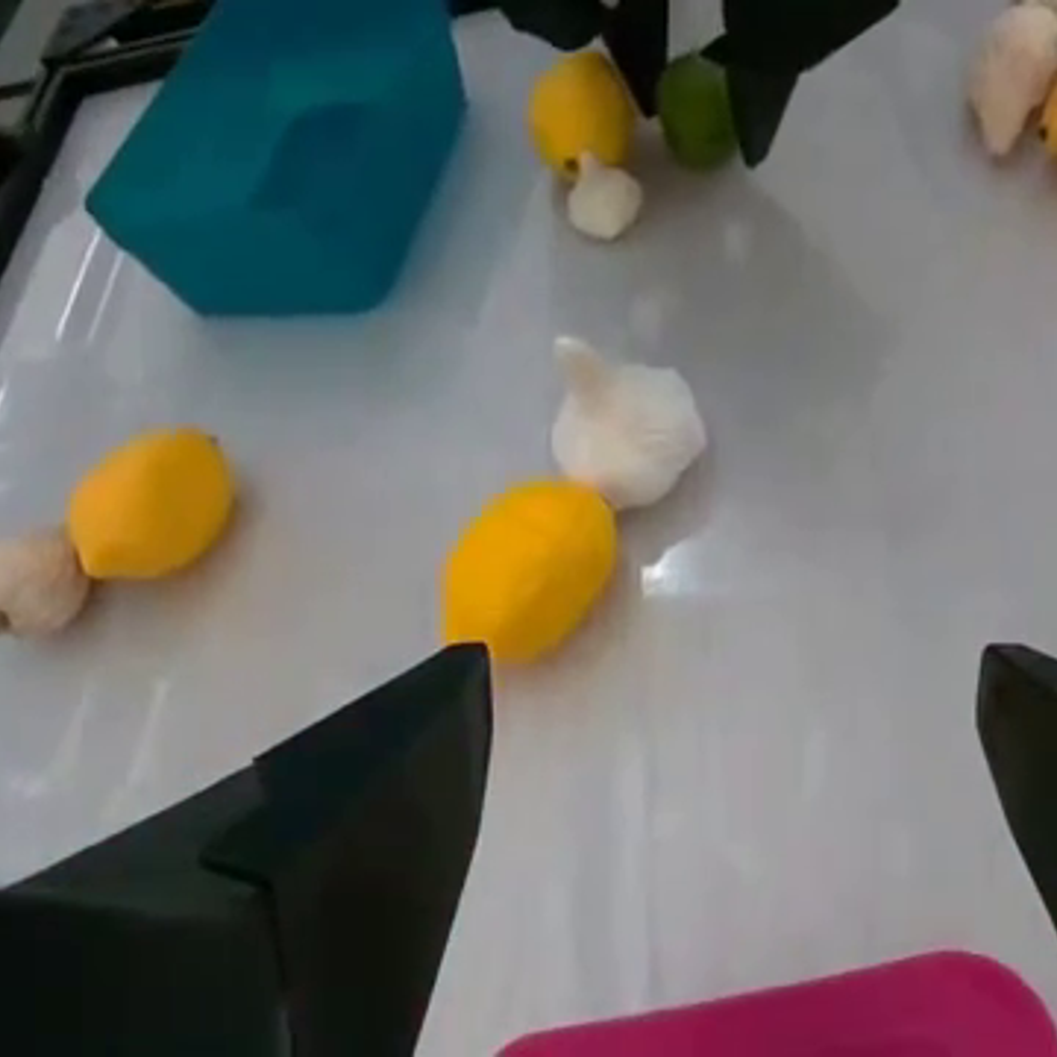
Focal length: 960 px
When the yellow fruit @ (154, 500) is pulled away from the garlic bulb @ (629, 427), which side of the yellow fruit @ (154, 500) goes last, left or right?
Answer:
right
With zero at the image's left edge, would a horizontal ruler reading at the garlic bulb exceed one at the yellow fruit @ (154, 500)?
Answer:
yes
